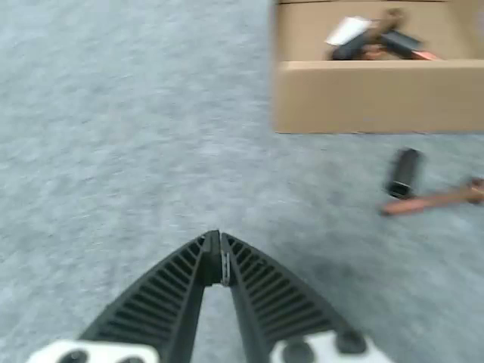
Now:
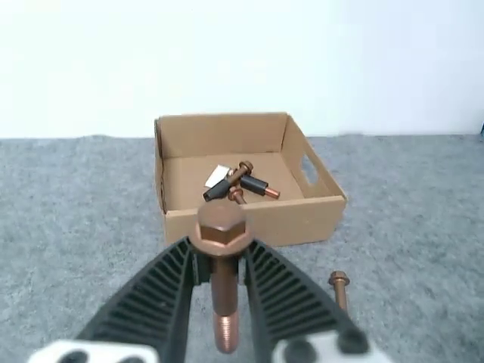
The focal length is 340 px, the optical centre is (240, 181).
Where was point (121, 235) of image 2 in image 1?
[216, 98]
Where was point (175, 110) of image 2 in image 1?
out of view
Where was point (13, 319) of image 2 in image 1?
[98, 178]
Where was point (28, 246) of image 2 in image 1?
[115, 99]
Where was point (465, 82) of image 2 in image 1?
out of view
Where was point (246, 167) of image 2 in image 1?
[393, 16]
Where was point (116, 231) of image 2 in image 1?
[209, 93]
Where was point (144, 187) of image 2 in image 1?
[250, 40]
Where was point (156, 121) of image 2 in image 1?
out of view
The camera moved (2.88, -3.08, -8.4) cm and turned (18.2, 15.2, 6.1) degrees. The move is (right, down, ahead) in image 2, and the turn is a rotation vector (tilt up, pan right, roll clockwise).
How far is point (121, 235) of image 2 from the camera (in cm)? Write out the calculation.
Match in image 1: (216, 98)
Lens distortion: small
With the camera's turn undone = (216, 98) rotated by (-18.2, -15.2, -6.1) degrees = (119, 215)
Shift in y = 215 - 235 = -20 px
Pixels from centre = 215 - 181 = 34 px
Depth = (focal length · move down - pixels from centre · move ahead) / shift = (340 · (-3.08) - 34 · (-8.4)) / (-20) = (-1047.2 - (-285.6)) / (-20) = -761.6 / (-20) = 38.1 cm
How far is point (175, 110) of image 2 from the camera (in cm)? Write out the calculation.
Match in image 1: out of view, so can't triangulate
Depth ≈ 51.4 cm
